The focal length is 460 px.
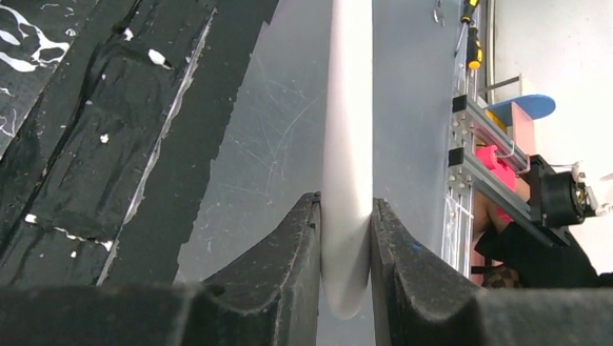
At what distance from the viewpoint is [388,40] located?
673 millimetres

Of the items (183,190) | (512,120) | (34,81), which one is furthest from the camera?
(512,120)

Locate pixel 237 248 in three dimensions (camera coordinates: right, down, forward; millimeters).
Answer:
(-62, 70, 436)

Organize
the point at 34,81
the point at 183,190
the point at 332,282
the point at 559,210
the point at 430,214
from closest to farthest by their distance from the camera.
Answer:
the point at 332,282, the point at 34,81, the point at 183,190, the point at 430,214, the point at 559,210

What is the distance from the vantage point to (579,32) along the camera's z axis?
2.32m

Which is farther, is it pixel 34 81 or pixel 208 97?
pixel 208 97

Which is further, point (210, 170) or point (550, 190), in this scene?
point (550, 190)

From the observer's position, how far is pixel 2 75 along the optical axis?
33.5 cm

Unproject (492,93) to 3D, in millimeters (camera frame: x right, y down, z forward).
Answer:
(1090, -467, 2548)

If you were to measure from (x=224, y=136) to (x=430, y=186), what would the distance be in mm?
355

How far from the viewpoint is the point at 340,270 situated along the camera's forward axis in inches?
4.86

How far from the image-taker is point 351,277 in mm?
124

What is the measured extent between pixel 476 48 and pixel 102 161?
2.343 ft

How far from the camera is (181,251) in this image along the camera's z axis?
1.309 feet

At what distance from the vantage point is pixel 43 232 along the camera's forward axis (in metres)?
0.34

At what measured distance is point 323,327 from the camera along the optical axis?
1.596ft

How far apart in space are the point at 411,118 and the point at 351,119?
57.3 centimetres

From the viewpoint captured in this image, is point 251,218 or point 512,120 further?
point 512,120

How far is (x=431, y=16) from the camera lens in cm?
78.5

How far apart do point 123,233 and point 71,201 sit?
4.5 centimetres

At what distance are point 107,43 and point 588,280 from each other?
99.5 centimetres

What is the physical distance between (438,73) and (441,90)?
3.3cm

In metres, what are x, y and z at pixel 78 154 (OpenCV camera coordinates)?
(-0.172, -0.015, 0.363)
